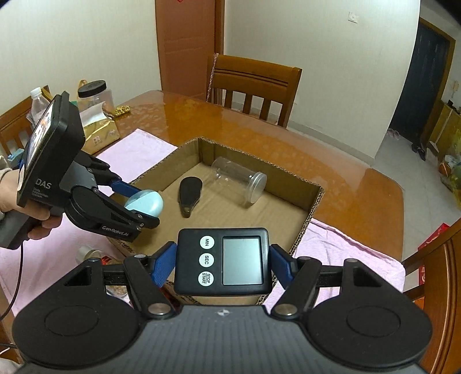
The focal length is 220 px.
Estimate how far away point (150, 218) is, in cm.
25.0
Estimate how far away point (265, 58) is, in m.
1.720
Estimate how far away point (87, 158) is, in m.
0.226
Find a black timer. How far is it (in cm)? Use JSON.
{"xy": [223, 262], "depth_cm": 11.9}
